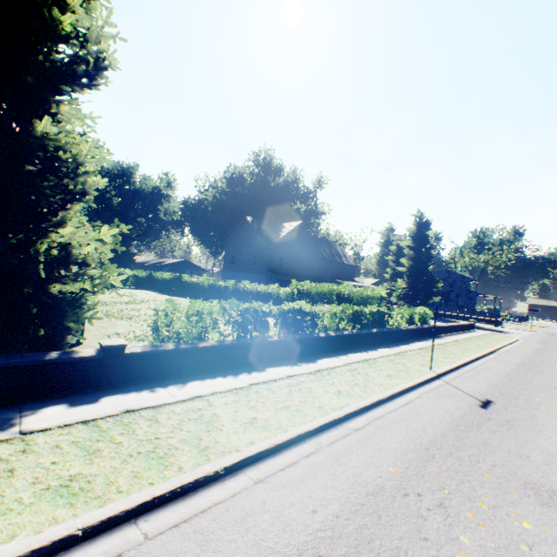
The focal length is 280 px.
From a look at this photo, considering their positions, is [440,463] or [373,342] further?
[373,342]

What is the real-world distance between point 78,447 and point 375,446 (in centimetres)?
447

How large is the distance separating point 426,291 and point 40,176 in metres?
43.7

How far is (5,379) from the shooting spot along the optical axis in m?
4.71

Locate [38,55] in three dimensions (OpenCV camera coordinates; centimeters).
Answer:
(-434, -404, 504)

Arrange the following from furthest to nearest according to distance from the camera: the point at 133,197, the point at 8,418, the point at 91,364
the point at 133,197 → the point at 91,364 → the point at 8,418

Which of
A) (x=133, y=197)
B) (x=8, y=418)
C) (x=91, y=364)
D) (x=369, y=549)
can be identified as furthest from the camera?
(x=133, y=197)

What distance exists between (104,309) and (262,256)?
2163 cm

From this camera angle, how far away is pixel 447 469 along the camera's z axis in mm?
4277

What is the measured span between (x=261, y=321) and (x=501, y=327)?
36543 mm

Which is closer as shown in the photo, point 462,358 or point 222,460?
point 222,460

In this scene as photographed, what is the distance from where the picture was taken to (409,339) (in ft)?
52.7

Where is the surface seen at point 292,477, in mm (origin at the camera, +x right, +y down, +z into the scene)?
(194, 2686, 3762)

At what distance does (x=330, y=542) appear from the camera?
2.85 meters

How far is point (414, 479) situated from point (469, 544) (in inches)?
39.1

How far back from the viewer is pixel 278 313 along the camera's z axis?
1088cm

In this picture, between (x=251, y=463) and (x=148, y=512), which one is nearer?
(x=148, y=512)

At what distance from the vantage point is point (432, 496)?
366 centimetres

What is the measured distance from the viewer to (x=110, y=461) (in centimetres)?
353

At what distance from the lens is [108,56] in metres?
6.33

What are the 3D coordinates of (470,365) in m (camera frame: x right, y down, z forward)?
(8.07, 3.64, 11.71)

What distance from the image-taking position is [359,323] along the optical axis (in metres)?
14.1

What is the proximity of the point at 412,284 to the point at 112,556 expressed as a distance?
45824mm
